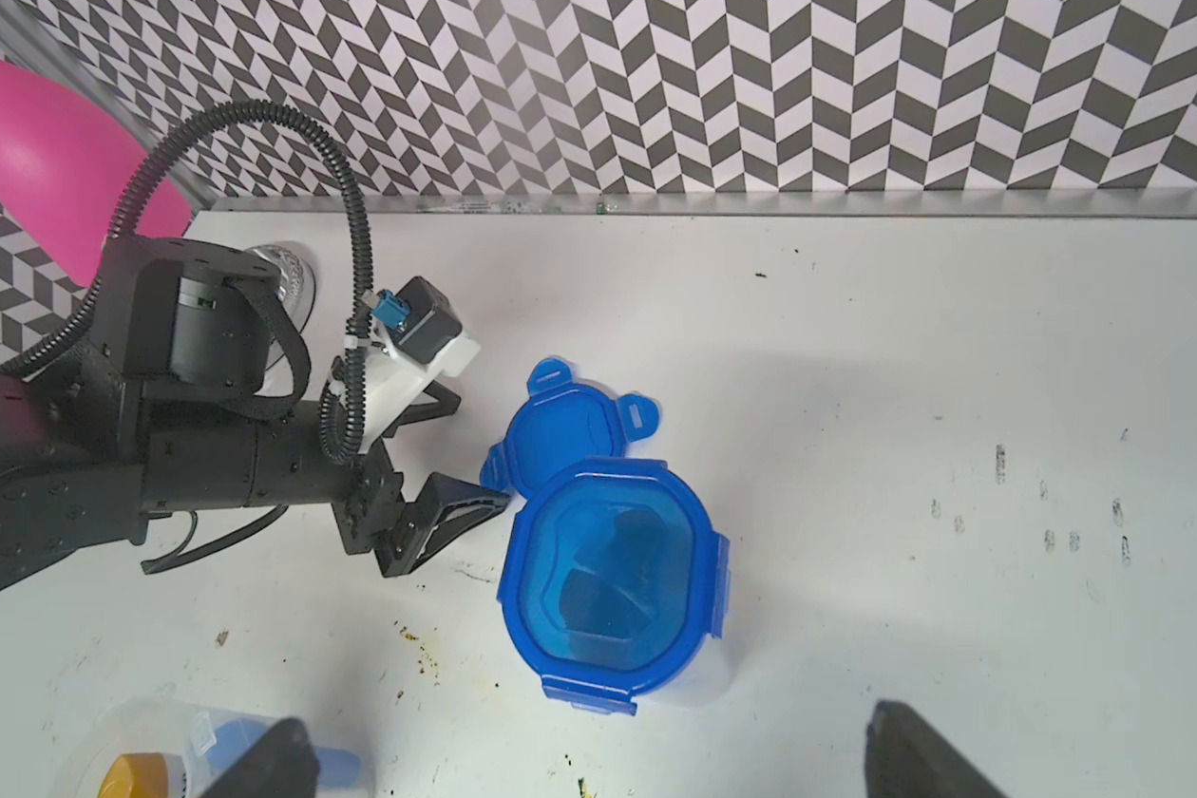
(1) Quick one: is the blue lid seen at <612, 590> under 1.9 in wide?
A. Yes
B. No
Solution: B.
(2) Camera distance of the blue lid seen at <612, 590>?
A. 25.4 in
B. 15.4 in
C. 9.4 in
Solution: C.
